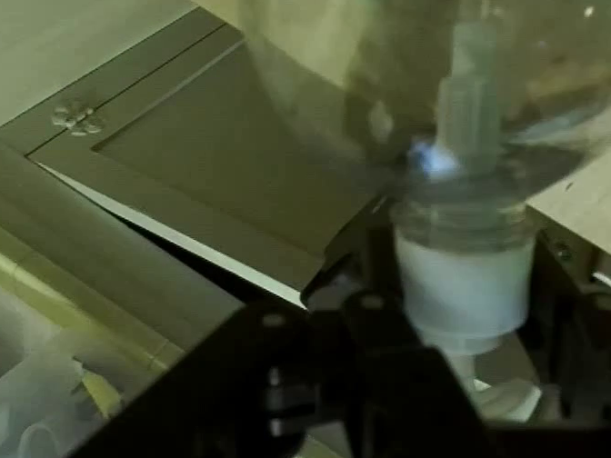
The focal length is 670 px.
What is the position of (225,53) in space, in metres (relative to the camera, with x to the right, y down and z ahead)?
(-0.106, -0.236, 0.888)

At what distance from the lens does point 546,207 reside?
27.8cm

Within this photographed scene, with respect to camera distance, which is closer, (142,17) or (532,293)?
(532,293)

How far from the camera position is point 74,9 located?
0.724 meters

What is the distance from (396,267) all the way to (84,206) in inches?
23.92

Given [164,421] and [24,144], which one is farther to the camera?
[24,144]

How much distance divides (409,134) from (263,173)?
576 millimetres

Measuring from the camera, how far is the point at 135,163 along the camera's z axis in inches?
28.78

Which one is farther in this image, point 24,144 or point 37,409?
point 24,144

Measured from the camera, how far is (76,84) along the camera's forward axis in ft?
2.689

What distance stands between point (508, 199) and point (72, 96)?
75.3 cm

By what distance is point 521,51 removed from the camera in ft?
0.458

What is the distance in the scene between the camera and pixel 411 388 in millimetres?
95

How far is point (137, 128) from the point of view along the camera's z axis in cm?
77.5

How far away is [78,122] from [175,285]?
10.25 inches

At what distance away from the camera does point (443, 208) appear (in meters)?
0.144

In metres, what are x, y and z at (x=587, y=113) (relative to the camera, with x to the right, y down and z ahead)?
(0.065, -0.027, 0.150)

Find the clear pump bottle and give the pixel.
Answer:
(485,47)
